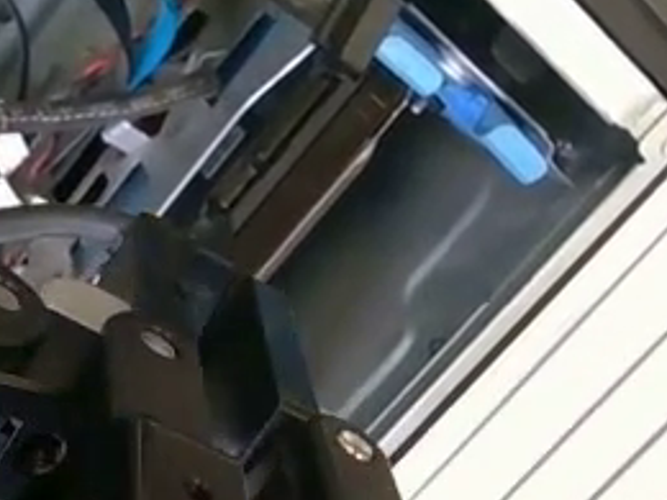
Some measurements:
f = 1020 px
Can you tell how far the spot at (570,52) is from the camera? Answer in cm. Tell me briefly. From where the picture was taken, the spot at (570,52) is about 20.8 cm away.
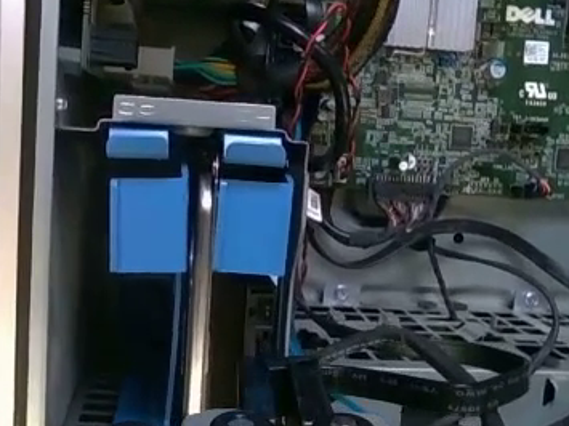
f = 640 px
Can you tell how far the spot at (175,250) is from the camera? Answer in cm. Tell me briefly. From where the picture was taken, the spot at (175,250) is about 17.3 cm away.
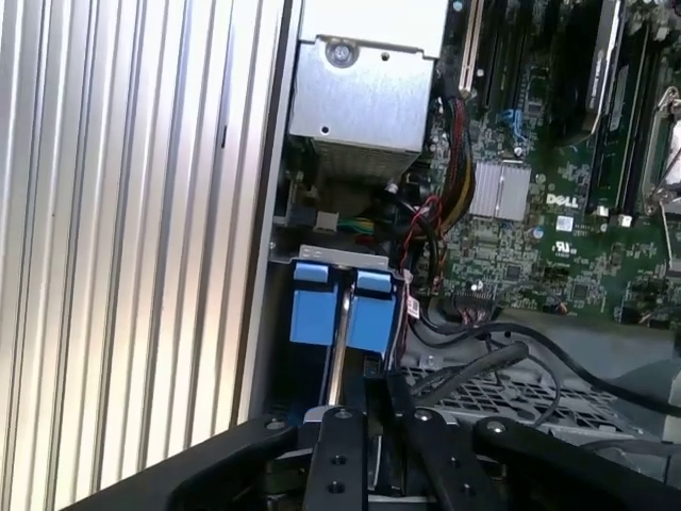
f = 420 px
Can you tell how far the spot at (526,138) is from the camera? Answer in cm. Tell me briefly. From where the picture was taken, the spot at (526,138) is about 33.5 cm away.
